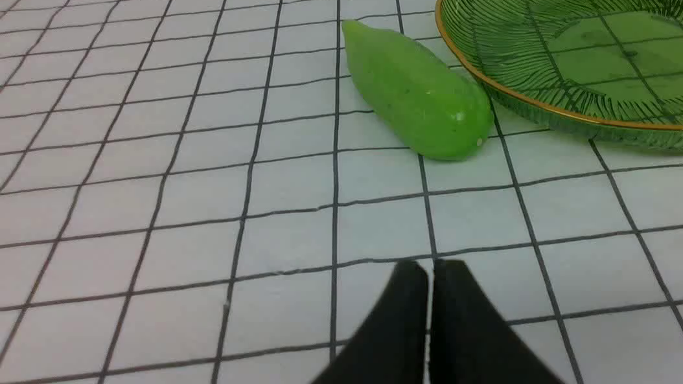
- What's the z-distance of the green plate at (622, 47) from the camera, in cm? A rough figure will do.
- 40 cm
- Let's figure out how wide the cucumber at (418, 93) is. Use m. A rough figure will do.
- 0.05 m
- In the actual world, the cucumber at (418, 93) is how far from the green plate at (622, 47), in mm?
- 170 mm
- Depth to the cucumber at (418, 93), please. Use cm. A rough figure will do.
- 31 cm
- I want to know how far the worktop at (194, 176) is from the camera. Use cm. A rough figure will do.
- 33 cm
